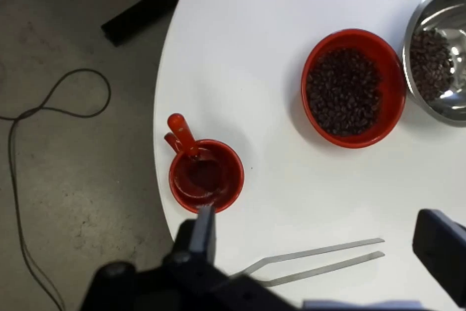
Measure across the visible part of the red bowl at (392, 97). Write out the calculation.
True span ≈ 15.8 cm
Opposite edges: (334, 32), (371, 144)
Span in the image = sqrt((371 - 334)^2 + (144 - 32)^2) = 118 px
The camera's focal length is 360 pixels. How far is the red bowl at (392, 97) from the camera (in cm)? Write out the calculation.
Distance from the camera = focal length * true span / span in the image = 360 * 15.8 / 118 = 48.2 cm
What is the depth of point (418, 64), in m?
0.56
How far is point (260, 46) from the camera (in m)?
0.52
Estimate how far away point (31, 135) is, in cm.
113.8
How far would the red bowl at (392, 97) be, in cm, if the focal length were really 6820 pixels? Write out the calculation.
Distance from the camera = focal length * true span / span in the image = 6820 * 15.8 / 118 = 913.2 cm
